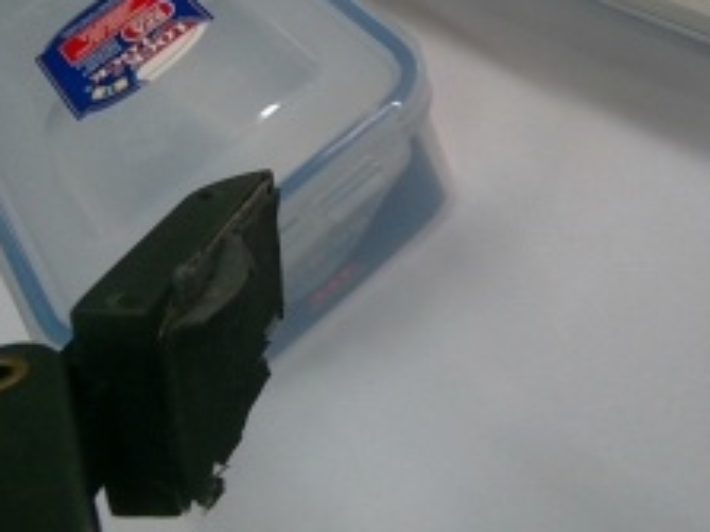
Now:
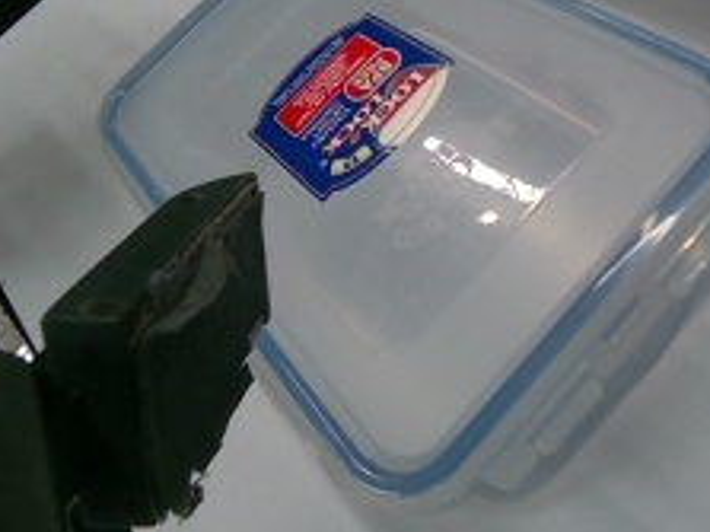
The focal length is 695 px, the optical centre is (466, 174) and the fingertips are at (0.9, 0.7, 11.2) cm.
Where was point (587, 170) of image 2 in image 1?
[286, 115]
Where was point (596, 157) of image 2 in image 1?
[295, 105]
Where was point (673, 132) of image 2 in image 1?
[359, 88]
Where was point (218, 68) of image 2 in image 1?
[16, 1]
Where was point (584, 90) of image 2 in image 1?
[303, 51]
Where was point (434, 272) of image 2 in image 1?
[151, 183]
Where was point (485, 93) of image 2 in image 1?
[229, 46]
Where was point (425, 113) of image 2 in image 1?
[178, 56]
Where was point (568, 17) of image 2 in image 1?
out of view
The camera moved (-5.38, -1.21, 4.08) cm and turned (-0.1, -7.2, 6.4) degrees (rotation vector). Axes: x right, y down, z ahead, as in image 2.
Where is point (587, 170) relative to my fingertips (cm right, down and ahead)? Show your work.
In image 1: (286, 115)
Lens distortion: small
Corrected for the turn = (286, 115) rotated by (0.1, 7.2, -6.4) degrees = (371, 130)
Parallax in x = 371 - 587 = -216 px
Pixels from centre = 371 - 466 = -95 px
Depth = (focal length * move right - pixels from centre * move ahead) / parallax = (695 * (-5.38) - (-95) * 4.08) / (-216) = (-3739.1 - (-387.6)) / (-216) = -3351.5 / (-216) = 15.5 cm
Right of the camera = (x - centre x) * depth / focal length = (587 - 466) * 15.5 / 695 = 2.7 cm
Down from the camera = (y - centre y) * depth / focal length = (170 - 174) * 15.5 / 695 = -0.1 cm
From the fingertips = (right, down, depth) - fingertips = (2.7, -0.1, 15.5) - (0.9, 0.7, 11.2) = (1.8, -0.8, 4.3) cm
Between the fingers? no
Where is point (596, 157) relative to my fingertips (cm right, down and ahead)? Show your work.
In image 1: (295, 105)
Lens distortion: small
Corrected for the turn = (295, 105) rotated by (0.1, 7.2, -6.4) degrees = (379, 120)
Parallax in x = 379 - 596 = -217 px
Pixels from centre = 379 - 466 = -87 px
Depth = (focal length * move right - pixels from centre * move ahead) / parallax = (695 * (-5.38) - (-87) * 4.08) / (-217) = (-3739.1 - (-354.96)) / (-217) = -3384.14 / (-217) = 15.6 cm
Right of the camera = (x - centre x) * depth / focal length = (596 - 466) * 15.6 / 695 = 2.9 cm
Down from the camera = (y - centre y) * depth / focal length = (157 - 174) * 15.6 / 695 = -0.4 cm
From the fingertips = (right, down, depth) - fingertips = (2.9, -0.4, 15.6) - (0.9, 0.7, 11.2) = (2.0, -1.1, 4.4) cm
Between the fingers? no
